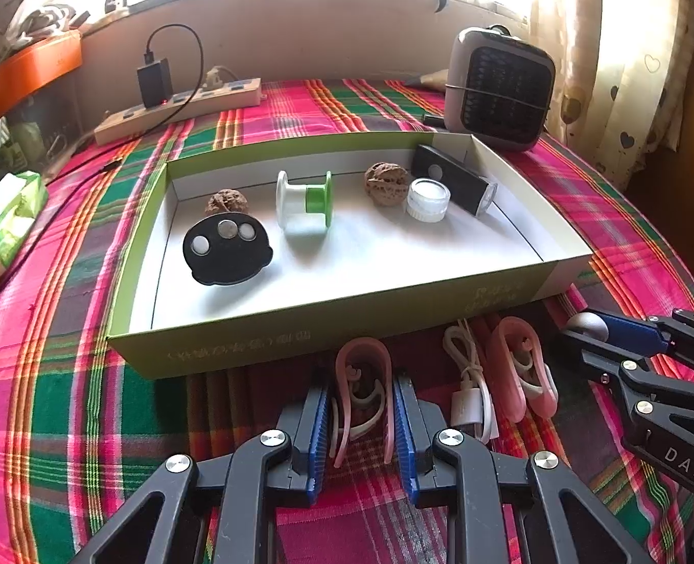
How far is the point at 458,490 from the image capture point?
56mm

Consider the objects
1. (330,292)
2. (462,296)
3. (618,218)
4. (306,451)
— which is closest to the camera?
(306,451)

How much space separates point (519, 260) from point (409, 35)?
520mm

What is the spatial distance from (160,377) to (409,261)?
0.460ft

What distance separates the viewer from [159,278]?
0.503 feet

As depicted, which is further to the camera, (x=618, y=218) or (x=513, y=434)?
(x=618, y=218)

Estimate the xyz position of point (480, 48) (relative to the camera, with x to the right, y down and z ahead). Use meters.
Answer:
(0.125, -0.227, 0.221)

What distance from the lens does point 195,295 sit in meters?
0.149

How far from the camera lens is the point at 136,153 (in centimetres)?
27.7

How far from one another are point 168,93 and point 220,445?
45.0 centimetres

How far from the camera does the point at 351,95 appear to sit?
39.6 centimetres

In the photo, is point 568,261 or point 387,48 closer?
point 568,261

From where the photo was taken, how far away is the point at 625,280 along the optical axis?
0.585 ft

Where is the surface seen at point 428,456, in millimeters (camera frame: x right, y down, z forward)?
(21, 44, 70)

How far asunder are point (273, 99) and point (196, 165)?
0.253 metres

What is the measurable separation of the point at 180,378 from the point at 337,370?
0.073m

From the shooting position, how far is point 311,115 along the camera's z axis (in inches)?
12.87

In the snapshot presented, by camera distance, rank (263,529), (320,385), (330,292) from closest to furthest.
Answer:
(263,529) → (320,385) → (330,292)

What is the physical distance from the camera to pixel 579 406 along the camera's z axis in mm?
117

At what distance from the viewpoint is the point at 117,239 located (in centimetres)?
18.3

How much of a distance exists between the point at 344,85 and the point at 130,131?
33.2 centimetres

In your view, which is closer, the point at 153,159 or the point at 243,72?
the point at 153,159

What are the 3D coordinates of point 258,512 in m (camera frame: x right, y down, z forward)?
(-0.019, 0.047, 0.050)
